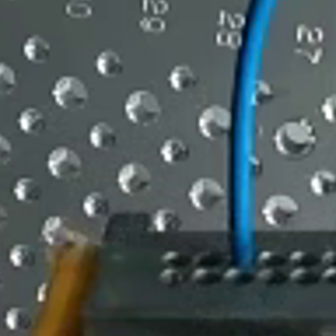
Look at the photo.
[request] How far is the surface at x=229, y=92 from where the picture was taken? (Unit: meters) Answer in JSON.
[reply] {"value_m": 0.265}
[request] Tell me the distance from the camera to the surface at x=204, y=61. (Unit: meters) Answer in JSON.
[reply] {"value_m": 0.264}
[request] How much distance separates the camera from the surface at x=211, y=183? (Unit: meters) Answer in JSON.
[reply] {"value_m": 0.275}
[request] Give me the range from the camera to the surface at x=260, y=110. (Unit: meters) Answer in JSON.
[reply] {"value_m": 0.264}
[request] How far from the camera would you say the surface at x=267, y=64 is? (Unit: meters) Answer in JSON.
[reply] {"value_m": 0.260}
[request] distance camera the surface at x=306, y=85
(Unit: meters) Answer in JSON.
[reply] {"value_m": 0.258}
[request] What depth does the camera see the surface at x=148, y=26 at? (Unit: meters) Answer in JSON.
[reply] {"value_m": 0.266}
